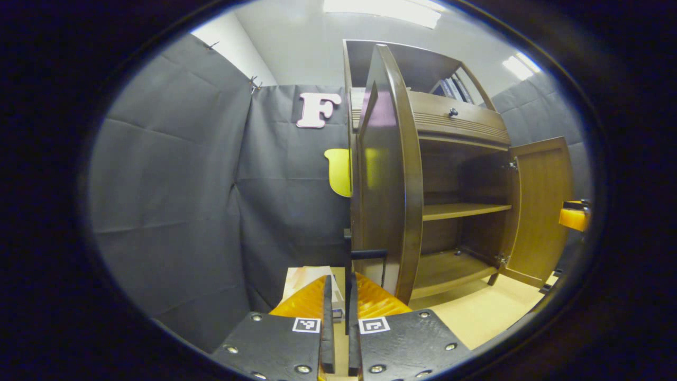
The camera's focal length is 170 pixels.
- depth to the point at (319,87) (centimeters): 100.0
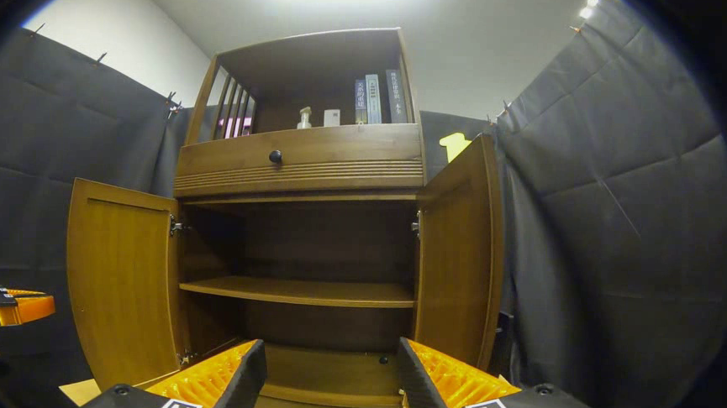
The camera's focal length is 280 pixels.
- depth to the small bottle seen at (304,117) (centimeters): 80.2
